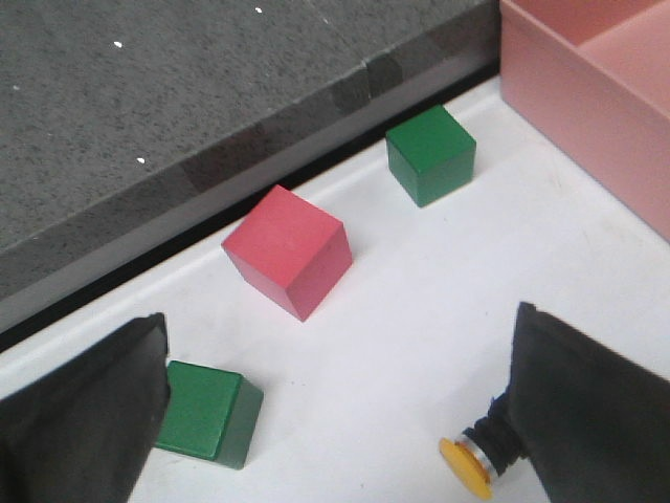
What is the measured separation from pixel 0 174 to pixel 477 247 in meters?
0.339

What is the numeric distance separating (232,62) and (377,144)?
134 mm

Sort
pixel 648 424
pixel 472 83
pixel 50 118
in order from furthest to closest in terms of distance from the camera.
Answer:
pixel 472 83, pixel 50 118, pixel 648 424

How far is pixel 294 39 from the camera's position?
38.1 centimetres

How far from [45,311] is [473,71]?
1.283 ft

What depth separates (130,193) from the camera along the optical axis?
336mm

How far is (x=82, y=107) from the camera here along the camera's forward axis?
1.251ft

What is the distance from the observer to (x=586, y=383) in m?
0.081

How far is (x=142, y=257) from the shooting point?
1.342ft

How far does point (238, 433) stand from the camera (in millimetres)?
308

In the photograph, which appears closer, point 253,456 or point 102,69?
point 253,456

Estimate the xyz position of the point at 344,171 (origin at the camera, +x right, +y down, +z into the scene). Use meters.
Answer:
(0.008, -0.047, 0.426)

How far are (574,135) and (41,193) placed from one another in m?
0.369

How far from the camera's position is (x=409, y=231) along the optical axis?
0.389 meters

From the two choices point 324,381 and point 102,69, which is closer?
point 324,381

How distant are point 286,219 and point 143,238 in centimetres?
11.9

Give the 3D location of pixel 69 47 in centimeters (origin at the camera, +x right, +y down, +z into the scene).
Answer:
(-21.9, -14.8, 42.6)

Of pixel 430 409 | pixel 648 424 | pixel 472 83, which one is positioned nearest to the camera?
pixel 648 424

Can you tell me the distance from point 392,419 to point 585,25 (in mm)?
353

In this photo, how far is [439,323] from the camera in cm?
35.0

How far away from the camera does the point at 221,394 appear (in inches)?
11.73

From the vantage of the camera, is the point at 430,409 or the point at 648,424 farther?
the point at 430,409

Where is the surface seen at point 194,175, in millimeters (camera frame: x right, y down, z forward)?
(-97, -36, 352)
